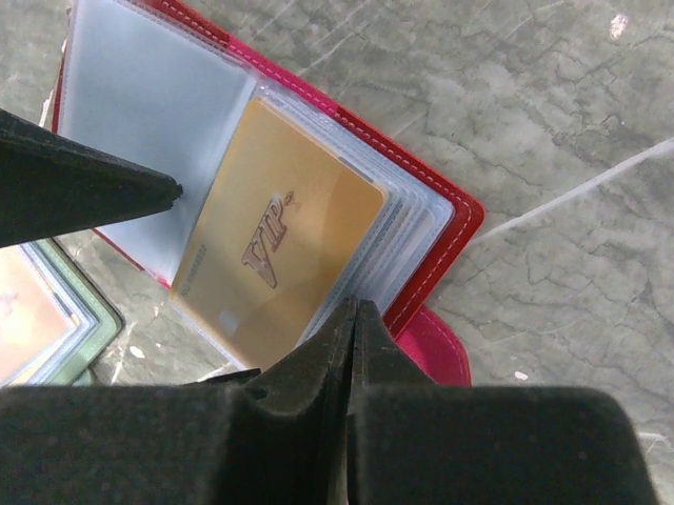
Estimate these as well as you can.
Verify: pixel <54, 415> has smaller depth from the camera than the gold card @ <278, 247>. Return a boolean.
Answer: true
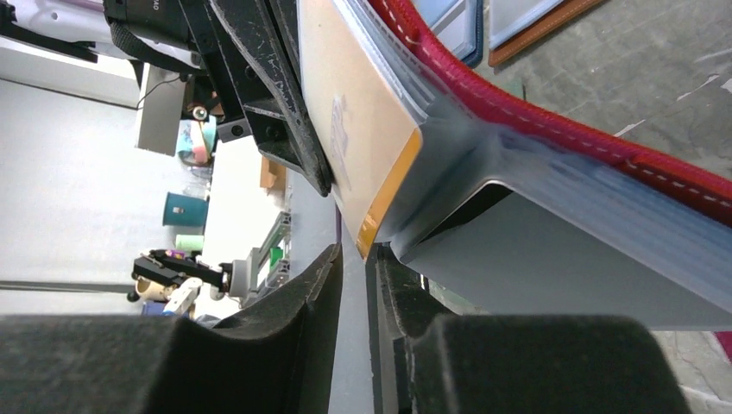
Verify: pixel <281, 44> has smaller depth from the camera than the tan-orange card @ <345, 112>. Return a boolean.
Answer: false
